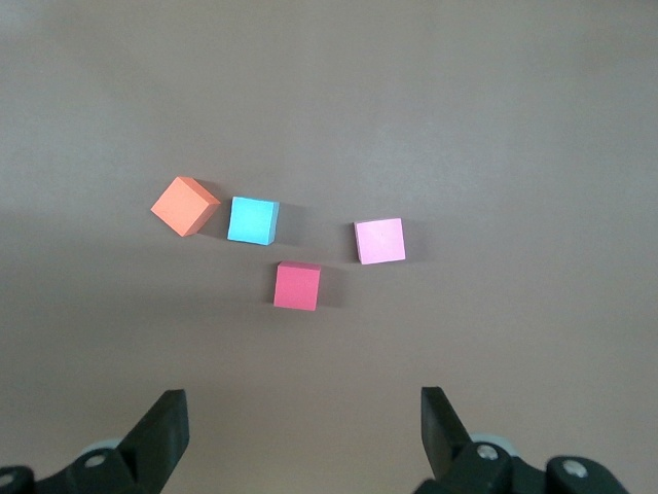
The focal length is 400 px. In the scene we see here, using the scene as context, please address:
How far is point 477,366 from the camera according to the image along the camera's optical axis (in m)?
0.639

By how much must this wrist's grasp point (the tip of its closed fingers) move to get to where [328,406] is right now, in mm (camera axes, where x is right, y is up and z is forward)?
(6, -198, 487)

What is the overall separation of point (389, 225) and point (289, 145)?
196mm

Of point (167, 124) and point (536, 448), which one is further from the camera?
point (536, 448)

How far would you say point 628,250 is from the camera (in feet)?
2.008

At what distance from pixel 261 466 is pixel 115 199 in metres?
0.497

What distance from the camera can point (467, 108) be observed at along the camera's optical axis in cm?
59.2

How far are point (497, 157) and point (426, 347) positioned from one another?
31.4 centimetres

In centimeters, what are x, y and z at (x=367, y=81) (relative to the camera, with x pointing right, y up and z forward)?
(5.4, 24.8, 59.0)

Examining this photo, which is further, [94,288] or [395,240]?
[94,288]

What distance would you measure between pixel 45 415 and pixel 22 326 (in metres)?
0.154

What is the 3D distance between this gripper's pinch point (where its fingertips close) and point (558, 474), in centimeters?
9.6

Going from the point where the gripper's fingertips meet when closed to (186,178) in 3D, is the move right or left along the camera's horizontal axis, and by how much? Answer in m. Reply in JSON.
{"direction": "left", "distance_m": 0.200}

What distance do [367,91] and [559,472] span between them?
57.5cm

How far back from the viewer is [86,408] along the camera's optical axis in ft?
2.150

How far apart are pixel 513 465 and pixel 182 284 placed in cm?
60.2

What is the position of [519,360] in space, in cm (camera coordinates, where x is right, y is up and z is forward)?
(30.3, -18.0, 63.6)

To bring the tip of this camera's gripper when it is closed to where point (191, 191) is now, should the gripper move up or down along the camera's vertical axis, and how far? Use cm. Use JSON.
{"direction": "up", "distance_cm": 13.9}

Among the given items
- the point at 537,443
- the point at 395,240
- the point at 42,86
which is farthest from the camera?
the point at 537,443

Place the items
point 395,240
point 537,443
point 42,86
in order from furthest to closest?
point 537,443, point 42,86, point 395,240

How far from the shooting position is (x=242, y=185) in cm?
61.3

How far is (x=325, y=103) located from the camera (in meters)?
0.595

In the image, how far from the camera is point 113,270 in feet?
2.069

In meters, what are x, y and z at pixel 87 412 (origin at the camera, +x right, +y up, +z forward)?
(-0.406, -0.272, 0.656)

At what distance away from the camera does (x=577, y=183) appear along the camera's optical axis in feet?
1.975

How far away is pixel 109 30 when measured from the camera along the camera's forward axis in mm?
587
